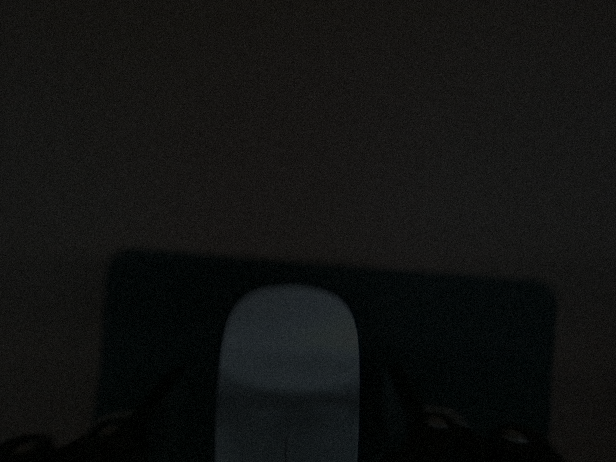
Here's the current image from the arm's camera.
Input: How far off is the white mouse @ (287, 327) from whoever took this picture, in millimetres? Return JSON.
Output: {"result_mm": 159}
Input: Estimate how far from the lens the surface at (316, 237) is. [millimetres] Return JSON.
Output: {"result_mm": 170}
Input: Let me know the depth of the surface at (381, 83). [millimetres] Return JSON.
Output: {"result_mm": 169}
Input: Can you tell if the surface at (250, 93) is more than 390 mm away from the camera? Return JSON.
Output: {"result": false}
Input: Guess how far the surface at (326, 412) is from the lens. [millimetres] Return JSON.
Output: {"result_mm": 155}
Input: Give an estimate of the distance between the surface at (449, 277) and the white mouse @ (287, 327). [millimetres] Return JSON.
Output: {"result_mm": 77}
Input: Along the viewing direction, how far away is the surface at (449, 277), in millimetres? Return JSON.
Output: {"result_mm": 170}
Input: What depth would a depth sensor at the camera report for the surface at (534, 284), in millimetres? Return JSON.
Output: {"result_mm": 170}
